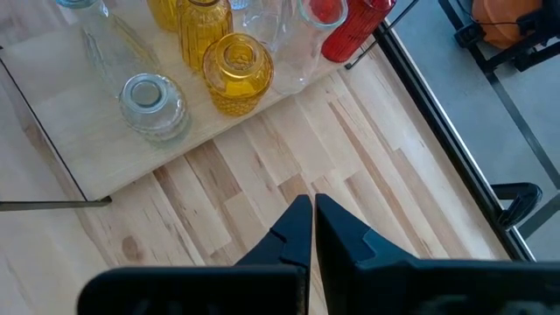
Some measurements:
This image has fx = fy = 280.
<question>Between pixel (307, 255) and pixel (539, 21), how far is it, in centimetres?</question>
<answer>approximately 189 centimetres</answer>
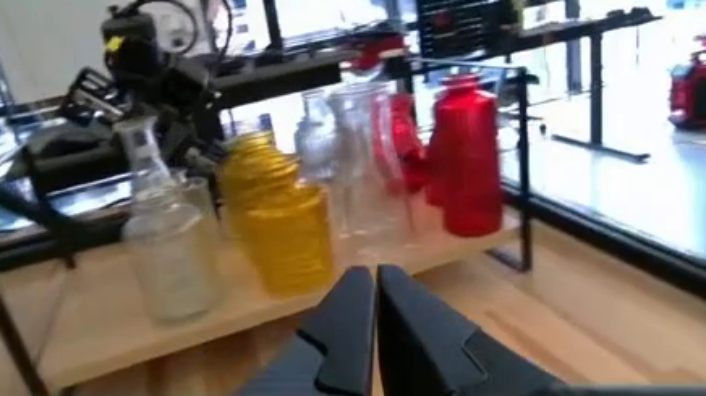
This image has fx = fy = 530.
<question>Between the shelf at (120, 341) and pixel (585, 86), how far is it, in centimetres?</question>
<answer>approximately 386 centimetres</answer>
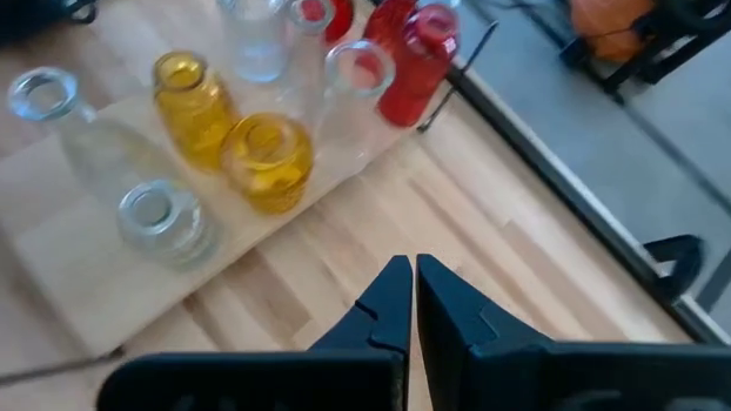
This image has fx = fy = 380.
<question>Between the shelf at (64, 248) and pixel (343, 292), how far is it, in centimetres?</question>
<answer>approximately 25 centimetres</answer>
